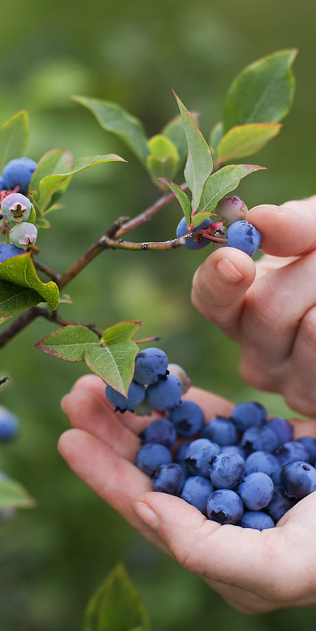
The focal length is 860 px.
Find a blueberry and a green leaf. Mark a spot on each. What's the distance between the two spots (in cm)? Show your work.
Blueberry: pixel (197, 492), depth ≈ 34.9 cm
Green leaf: pixel (196, 156), depth ≈ 29.5 cm
Offset across the image ≈ 12.6 cm
Depth offset = 34.9 - 29.5 = 5.4 cm
Total distance = √(offset across the image² + depth offset²) = √(12.6² + 5.4²) = 13.7 cm
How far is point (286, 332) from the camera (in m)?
0.383
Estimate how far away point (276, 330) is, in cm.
37.9
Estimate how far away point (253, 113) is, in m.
0.376
